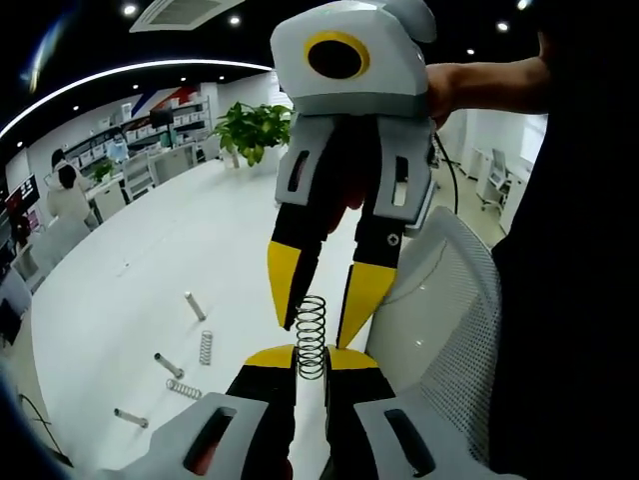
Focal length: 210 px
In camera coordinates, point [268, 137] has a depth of 73 centimetres.
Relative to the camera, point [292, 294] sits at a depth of 11 centimetres.
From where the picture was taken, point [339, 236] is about 47 centimetres away.
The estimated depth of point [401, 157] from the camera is 9 centimetres.
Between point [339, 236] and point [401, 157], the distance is 37 centimetres.
